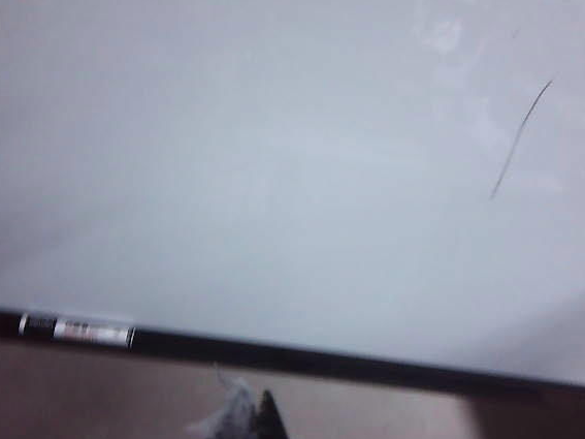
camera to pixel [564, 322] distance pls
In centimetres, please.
roughly 50.4 centimetres

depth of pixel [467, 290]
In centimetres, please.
roughly 48.1 centimetres

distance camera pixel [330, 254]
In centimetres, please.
roughly 45.5 centimetres

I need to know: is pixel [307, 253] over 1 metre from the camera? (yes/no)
no

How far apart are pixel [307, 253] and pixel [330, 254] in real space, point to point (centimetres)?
roughly 2.2 centimetres

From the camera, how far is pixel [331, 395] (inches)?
roughly 54.0 inches

